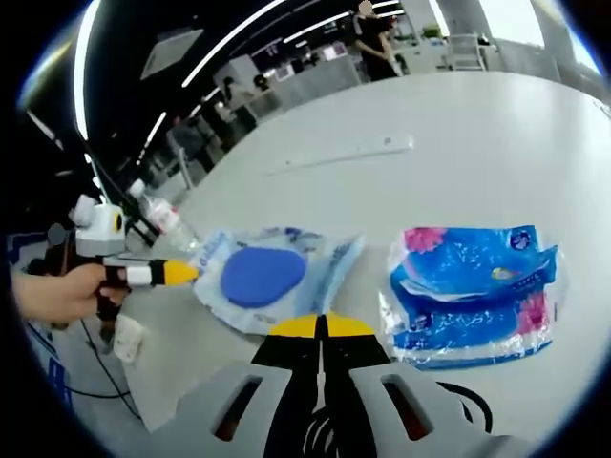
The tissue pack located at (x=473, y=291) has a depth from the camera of 9.2 cm.
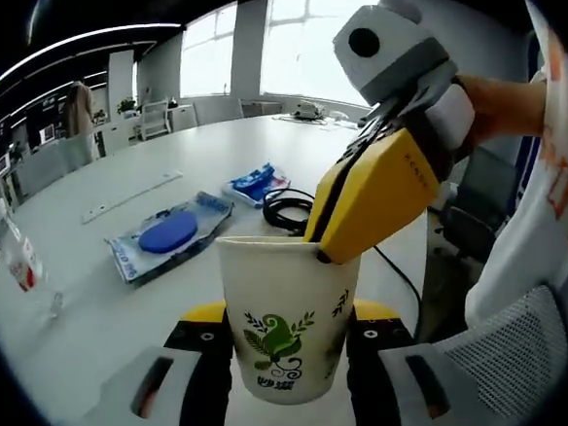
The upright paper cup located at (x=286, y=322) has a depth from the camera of 7.1 cm.
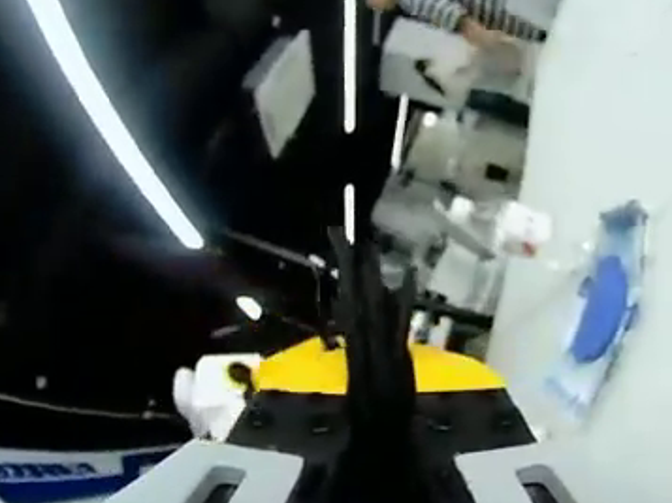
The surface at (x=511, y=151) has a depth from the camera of 403.1 cm.
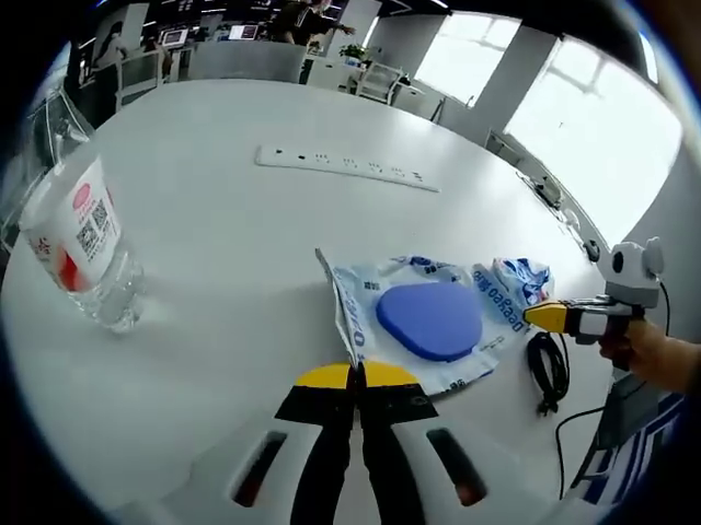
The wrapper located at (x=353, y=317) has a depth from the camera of 13.5 cm.
